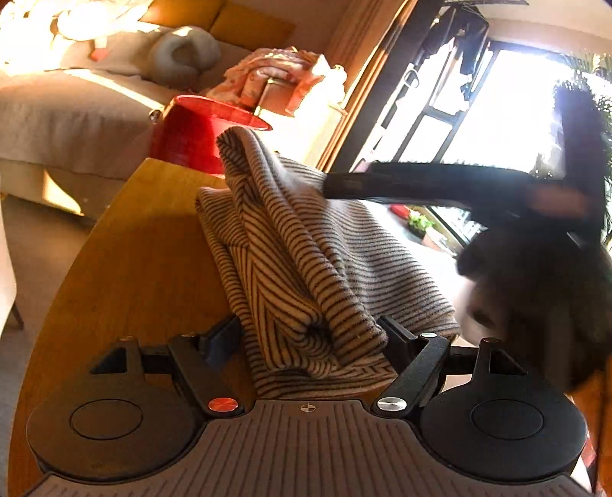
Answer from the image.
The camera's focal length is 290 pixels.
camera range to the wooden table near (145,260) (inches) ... 7
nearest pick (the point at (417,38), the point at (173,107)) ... point at (173,107)
